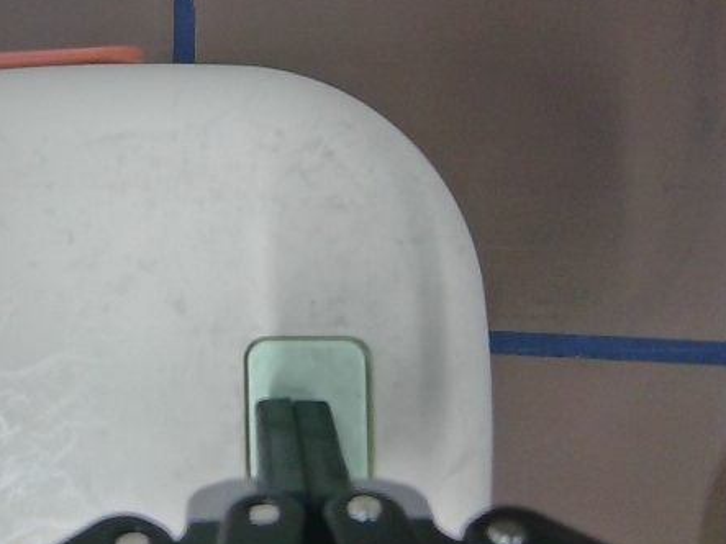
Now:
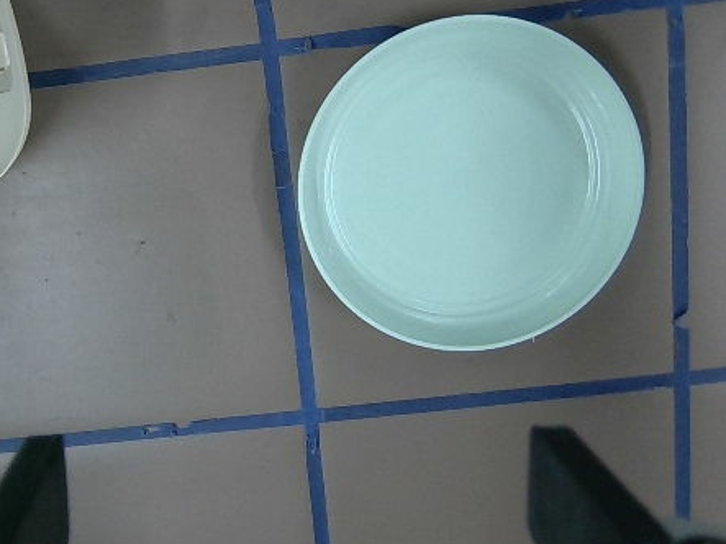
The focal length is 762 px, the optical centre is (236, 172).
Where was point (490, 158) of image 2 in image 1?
out of view
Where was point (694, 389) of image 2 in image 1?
out of view
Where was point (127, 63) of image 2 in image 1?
[540, 337]
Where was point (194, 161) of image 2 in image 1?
[615, 492]
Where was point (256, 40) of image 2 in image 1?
out of view
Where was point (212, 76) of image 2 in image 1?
[664, 376]
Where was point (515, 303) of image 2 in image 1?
out of view
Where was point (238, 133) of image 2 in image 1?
[689, 464]
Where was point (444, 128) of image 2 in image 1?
out of view
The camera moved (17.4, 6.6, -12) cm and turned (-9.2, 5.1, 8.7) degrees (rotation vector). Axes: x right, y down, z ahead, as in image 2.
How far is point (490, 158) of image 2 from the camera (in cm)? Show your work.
Match in image 1: out of view, so can't triangulate
Depth by eye ≈ 46.1 cm
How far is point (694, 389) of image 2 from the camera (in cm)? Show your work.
Match in image 1: out of view, so can't triangulate
Depth by eye ≈ 49.0 cm
